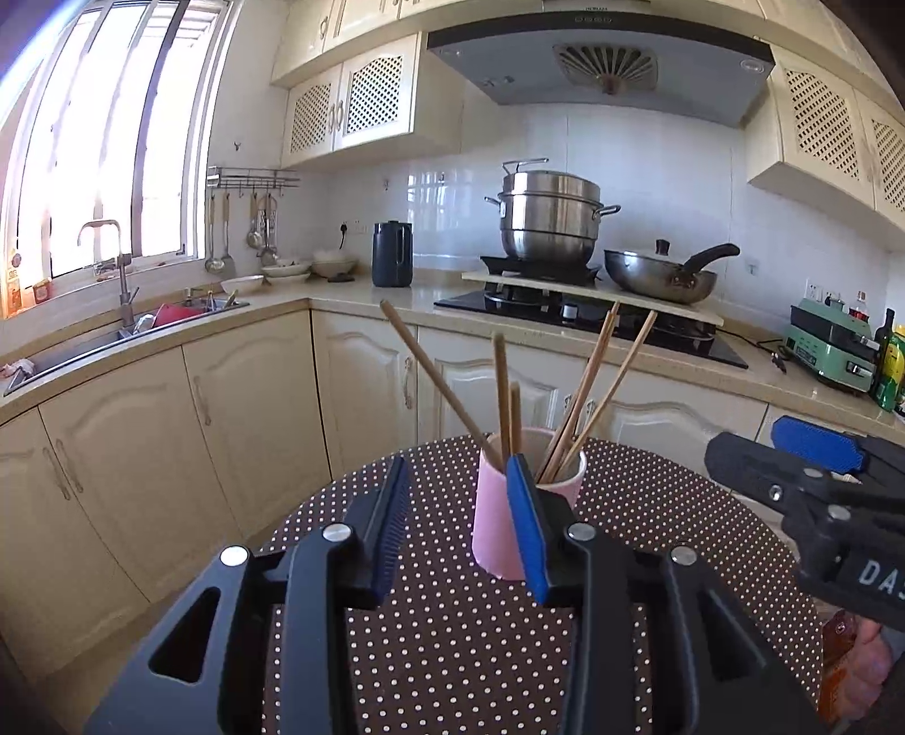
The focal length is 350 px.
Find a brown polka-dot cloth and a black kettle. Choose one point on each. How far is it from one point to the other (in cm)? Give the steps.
Brown polka-dot cloth: pixel (453, 651), depth ≈ 19.5 cm
Black kettle: pixel (392, 255), depth ≈ 110.6 cm
Gap across the image ≈ 64.5 cm
Depth gap = 110.6 - 19.5 = 91.1 cm
Straight-line distance = sqrt(gap across the image^2 + depth gap^2) = sqrt(64.5^2 + 91.1^2) = 111.6 cm
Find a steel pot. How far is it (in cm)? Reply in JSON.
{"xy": [549, 215], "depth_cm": 77.3}
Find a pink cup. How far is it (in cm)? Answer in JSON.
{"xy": [498, 509], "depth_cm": 23.7}
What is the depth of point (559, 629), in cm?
21.0
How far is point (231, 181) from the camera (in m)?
1.05
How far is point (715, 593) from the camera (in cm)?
5.0
